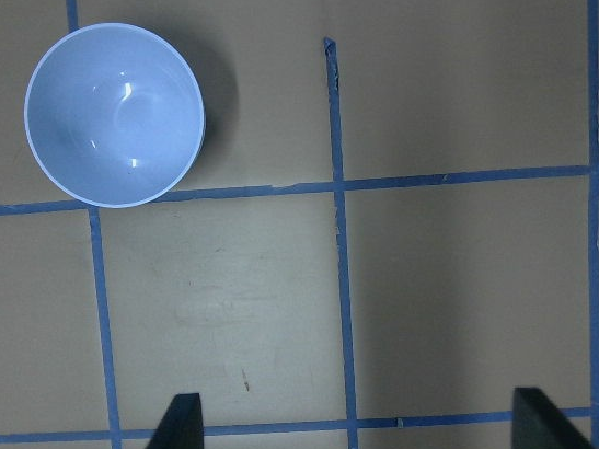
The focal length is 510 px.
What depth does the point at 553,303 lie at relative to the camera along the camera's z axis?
1.558ft

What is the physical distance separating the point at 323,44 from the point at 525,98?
0.191 metres

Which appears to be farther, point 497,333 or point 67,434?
point 67,434

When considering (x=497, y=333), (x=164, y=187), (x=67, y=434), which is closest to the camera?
(x=164, y=187)

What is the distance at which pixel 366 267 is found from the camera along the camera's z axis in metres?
0.483

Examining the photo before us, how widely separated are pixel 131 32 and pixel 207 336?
0.931 feet

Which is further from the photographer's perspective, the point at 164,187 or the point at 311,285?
the point at 311,285

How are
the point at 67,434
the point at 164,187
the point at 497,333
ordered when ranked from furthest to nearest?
1. the point at 67,434
2. the point at 497,333
3. the point at 164,187

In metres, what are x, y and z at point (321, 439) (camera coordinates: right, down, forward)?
(0.022, 0.213, 0.504)

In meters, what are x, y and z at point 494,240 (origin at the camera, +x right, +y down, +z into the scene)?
(0.184, 0.015, 0.472)

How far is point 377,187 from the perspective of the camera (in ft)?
1.555

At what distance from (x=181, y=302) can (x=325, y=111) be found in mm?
231

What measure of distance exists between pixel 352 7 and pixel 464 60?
0.114 metres

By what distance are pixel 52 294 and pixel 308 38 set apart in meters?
0.349

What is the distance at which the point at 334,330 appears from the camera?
0.491 metres

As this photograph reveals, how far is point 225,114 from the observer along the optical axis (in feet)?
1.563

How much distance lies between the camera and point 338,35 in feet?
1.512

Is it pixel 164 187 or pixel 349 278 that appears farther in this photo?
pixel 349 278

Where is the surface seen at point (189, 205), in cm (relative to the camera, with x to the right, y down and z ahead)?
(-10.4, -1.8, 48.8)

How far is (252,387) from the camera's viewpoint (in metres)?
0.502

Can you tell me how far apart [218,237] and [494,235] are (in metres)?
0.262

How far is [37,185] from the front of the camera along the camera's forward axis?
19.49 inches

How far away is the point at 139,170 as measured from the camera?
47.9 centimetres
